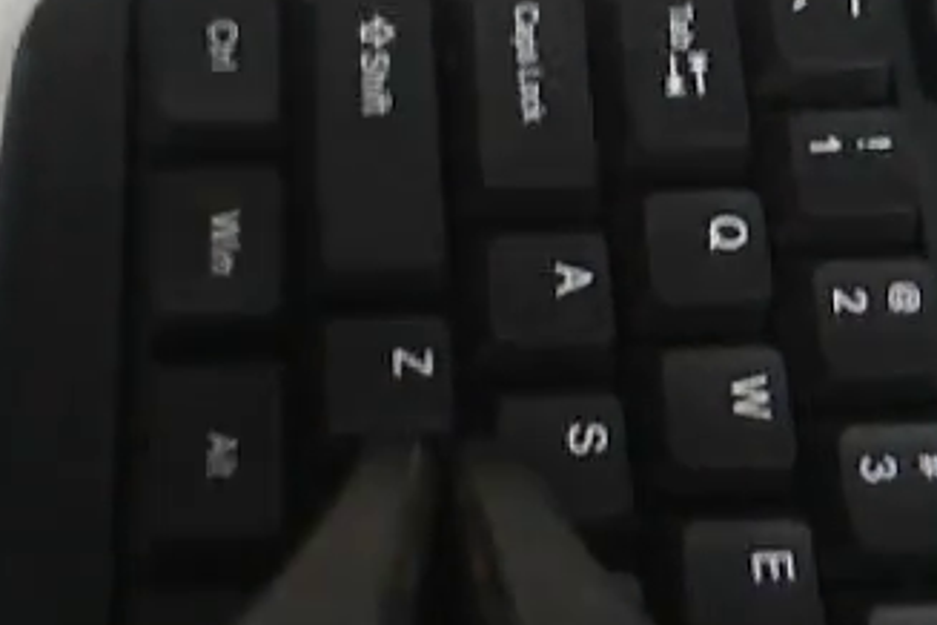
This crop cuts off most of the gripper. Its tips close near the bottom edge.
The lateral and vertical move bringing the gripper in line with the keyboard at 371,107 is 0.3 inches to the left and 1.1 inches up.
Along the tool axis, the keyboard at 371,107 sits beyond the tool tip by 2.4 inches.
